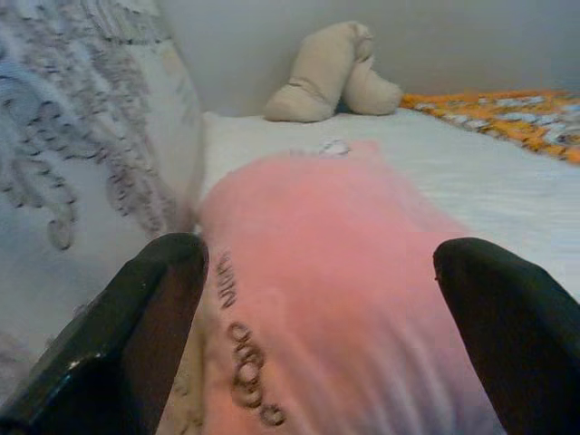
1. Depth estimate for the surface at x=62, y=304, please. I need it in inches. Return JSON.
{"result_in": 7.5}
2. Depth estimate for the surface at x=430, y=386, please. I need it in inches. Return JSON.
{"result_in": 8.3}
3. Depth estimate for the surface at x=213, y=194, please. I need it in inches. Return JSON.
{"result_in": 16.7}
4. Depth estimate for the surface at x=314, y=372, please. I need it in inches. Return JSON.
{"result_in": 8.4}
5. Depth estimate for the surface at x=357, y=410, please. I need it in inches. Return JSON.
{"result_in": 8.2}
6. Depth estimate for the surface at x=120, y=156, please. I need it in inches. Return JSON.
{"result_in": 12.7}
